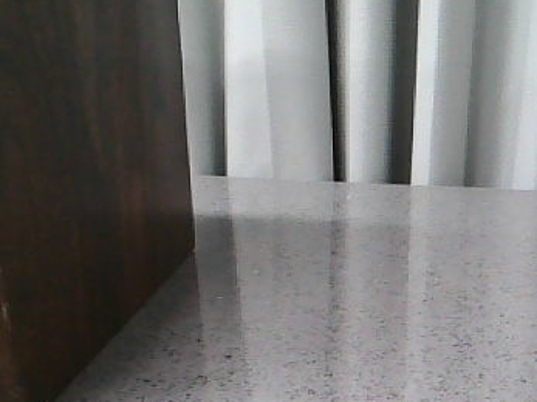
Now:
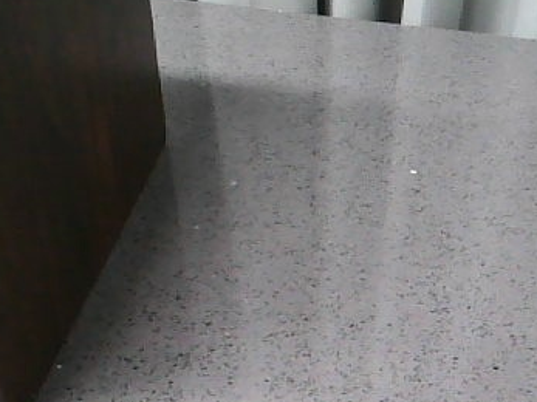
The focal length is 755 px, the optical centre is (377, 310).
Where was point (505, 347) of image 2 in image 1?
[531, 367]
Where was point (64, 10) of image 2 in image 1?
[113, 63]
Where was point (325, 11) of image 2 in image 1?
[341, 180]
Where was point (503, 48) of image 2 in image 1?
[504, 195]
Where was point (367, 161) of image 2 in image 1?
[383, 258]
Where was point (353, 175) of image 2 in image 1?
[370, 266]
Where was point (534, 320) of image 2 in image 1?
out of view
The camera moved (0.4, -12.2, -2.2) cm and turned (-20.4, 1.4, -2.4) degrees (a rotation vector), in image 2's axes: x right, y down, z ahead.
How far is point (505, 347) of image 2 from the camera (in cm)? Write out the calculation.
Match in image 1: (531, 367)
Lens distortion: small
With the camera's turn undone = (531, 367) rotated by (20.4, -1.4, 2.4) degrees = (520, 99)
Disparity in y = 99 - 347 = -248 px
Pixels from centre = 99 - 310 = -211 px
Depth = (focal length * move down - pixels from centre * move ahead) / disparity = (755 * (-12.2) - (-211) * (-2.2)) / (-248) = (-9211 - 464.2) / (-248) = -9675.2 / (-248) = 39.0 cm
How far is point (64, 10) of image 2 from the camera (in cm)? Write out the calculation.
Match in image 1: (113, 63)
Lens distortion: small
With the camera's turn undone = (113, 63) rotated by (20.4, -1.4, 2.4) degrees = (51, -311)
Disparity in y = -311 - 10 = -321 px
Pixels from centre = -311 - 310 = -621 px
Depth = (focal length * move down - pixels from centre * move ahead) / disparity = (755 * (-12.2) - (-621) * (-2.2)) / (-321) = (-9211 - 1366.2) / (-321) = -10577.2 / (-321) = 33.0 cm
